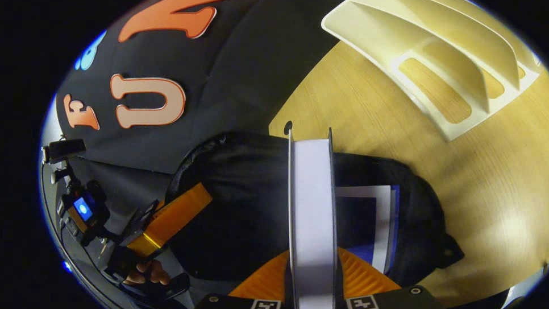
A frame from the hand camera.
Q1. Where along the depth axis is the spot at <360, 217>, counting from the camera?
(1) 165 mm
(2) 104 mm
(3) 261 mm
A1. 3

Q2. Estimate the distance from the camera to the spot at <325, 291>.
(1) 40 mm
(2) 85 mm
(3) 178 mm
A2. 2

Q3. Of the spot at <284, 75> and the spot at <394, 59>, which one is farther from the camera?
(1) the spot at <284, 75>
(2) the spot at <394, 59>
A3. 1

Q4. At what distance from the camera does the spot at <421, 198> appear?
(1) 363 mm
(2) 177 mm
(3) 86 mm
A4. 2

